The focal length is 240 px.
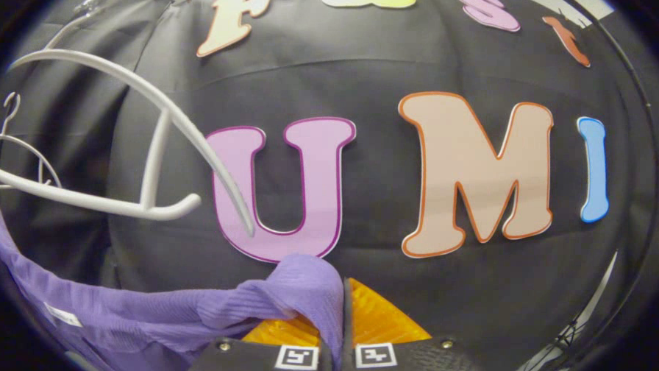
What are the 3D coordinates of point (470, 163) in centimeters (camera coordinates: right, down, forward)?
(23.0, -4.1, 33.3)

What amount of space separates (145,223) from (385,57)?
639mm

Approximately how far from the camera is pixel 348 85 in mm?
379

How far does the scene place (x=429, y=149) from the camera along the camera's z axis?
0.336 metres

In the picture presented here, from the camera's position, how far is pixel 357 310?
10.1 cm

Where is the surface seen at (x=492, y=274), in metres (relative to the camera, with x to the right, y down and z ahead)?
(0.324, 0.202, 0.354)

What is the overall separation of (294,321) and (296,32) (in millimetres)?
551

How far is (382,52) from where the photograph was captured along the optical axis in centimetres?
37.2

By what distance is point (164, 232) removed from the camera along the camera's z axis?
1.369 ft

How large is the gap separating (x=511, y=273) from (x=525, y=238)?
8.7 cm

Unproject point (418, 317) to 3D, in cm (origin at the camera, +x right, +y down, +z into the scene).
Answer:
(17.8, 30.2, 37.8)

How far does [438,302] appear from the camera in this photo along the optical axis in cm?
37.3

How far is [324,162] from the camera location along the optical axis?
392 millimetres

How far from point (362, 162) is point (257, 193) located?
211mm

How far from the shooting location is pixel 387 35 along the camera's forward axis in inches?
14.74

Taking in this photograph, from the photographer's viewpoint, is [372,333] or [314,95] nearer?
[372,333]

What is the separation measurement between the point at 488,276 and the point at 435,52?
1.687 feet

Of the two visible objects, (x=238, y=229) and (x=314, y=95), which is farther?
(x=238, y=229)

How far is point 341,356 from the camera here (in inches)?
2.62

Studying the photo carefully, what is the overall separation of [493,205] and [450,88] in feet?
0.812

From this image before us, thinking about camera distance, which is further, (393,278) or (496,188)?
(393,278)
